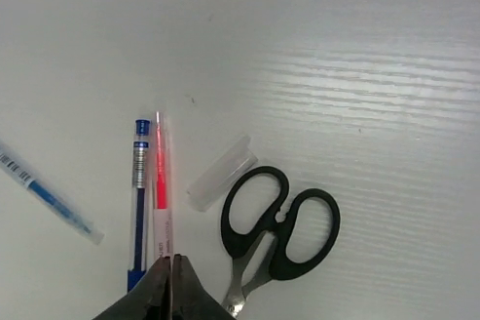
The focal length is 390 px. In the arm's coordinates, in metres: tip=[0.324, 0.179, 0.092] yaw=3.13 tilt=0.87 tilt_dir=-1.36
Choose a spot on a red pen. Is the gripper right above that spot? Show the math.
Red pen: pixel (163, 226)
Where the gripper would land: (206, 247)
Gap right in the image ~ -0.023 m
Gap up in the image ~ 0.012 m
Image right, in the arm's axes = (cos(yaw), sin(yaw)) = (cos(3.13), sin(3.13)) = (-1.000, 0.012)
Image up, in the arm's axes = (-sin(yaw), cos(yaw)) = (-0.012, -1.000)
Move = gap right * image right + gap up * image up = -0.023 * (-1.000, 0.012) + 0.012 * (-0.012, -1.000) = (0.023, -0.012) m
Target = tip + move = (0.324, 0.179) + (0.023, -0.012) = (0.347, 0.167) m
Length of the move = sqrt(0.023**2 + (-0.012)**2) = 0.026 m
Lined up (within 0.02 m)? 0.026 >= 0.02, so no
